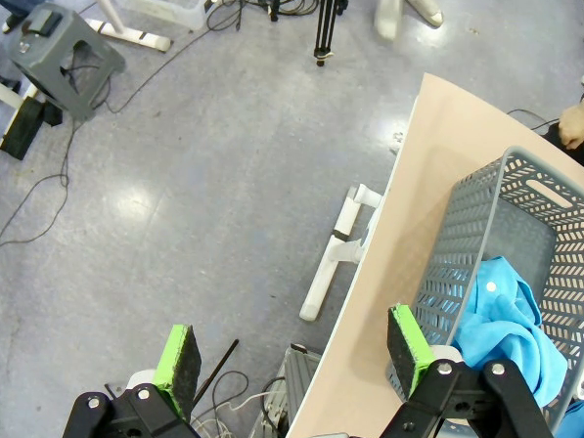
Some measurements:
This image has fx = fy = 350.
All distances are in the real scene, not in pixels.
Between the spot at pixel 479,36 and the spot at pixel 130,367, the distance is 2.18 metres.
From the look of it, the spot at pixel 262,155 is 1.31 metres from the camera.
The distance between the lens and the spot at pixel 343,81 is 1.36 metres.
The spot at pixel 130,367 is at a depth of 1.21 metres.
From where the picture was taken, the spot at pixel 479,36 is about 1.43 metres away.
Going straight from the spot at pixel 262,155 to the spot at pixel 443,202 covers 0.96 metres.
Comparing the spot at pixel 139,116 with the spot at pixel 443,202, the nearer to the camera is the spot at pixel 443,202.
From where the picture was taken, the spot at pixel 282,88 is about 1.34 metres away.
